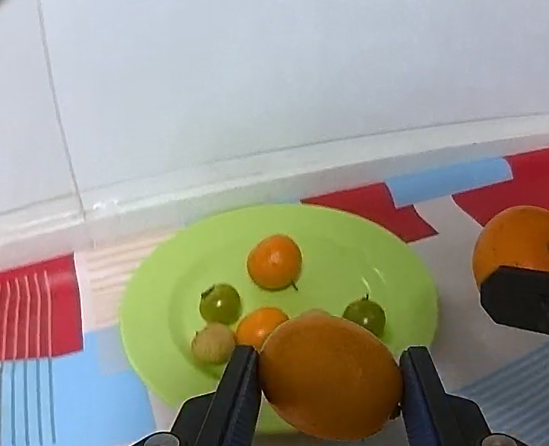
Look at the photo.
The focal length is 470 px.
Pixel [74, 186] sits 36 centimeters from the camera.
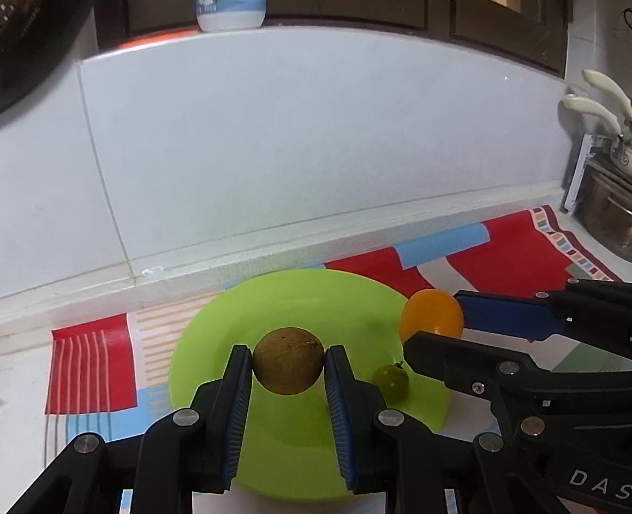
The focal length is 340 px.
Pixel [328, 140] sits 29 centimeters from the camera.
